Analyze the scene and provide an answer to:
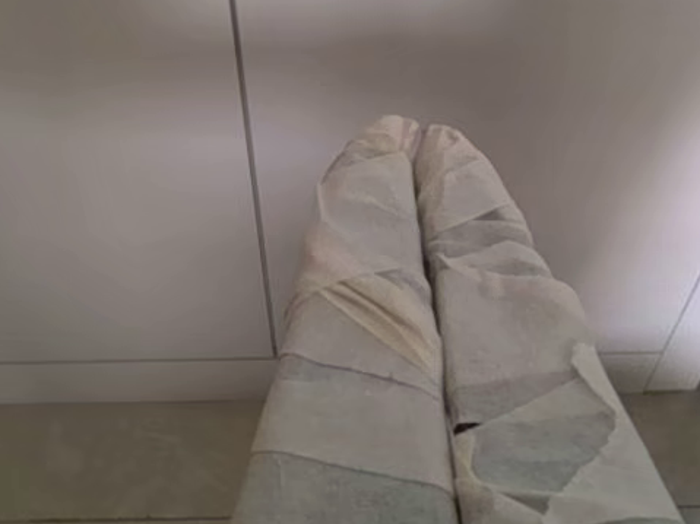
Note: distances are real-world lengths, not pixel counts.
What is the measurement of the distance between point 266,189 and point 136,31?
0.224 metres

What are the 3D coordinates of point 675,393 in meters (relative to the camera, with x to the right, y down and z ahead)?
(0.431, 0.173, 1.285)

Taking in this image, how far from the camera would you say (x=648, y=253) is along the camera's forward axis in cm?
101.8

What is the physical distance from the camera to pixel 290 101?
2.684ft

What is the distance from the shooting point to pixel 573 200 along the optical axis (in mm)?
940

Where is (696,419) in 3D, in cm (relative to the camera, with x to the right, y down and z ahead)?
(45.0, 20.4, 126.5)

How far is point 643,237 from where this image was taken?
0.993m

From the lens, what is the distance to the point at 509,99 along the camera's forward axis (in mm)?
826

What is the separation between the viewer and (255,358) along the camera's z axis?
3.825 ft

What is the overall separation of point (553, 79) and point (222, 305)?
46.2 cm

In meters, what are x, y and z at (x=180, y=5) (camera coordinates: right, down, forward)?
(-0.132, -0.199, 0.725)

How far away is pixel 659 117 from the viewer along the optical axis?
2.780 feet

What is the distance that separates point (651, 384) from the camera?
4.134ft

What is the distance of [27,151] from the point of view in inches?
33.37
